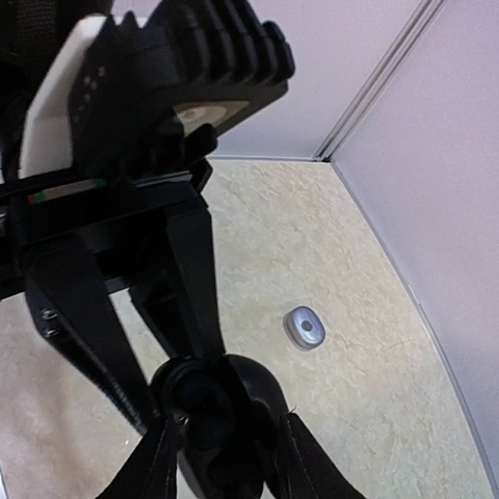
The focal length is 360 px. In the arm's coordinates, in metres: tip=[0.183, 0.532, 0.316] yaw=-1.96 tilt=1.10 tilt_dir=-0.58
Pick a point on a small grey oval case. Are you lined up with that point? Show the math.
Small grey oval case: at (305, 326)
Spot straight below the gripper: (214, 434)
Error right in the picture ≈ 0.218 m
Error up in the picture ≈ 0.178 m
Picture right, in the arm's axes = (cos(yaw), sin(yaw)) = (cos(-1.96), sin(-1.96)) = (-0.379, -0.925)
Picture up, in the arm's axes = (-sin(yaw), cos(yaw)) = (0.925, -0.379)
Move = error right × picture right + error up × picture up = 0.218 × (-0.379, -0.925) + 0.178 × (0.925, -0.379) = (0.082, -0.269) m
New position = tip + move = (0.183, 0.532) + (0.082, -0.269) = (0.265, 0.263) m
Length of the move = √(0.082² + (-0.269)²) = 0.281 m
Lined up (within 0.02 m)? 0.281 ≥ 0.02, so no
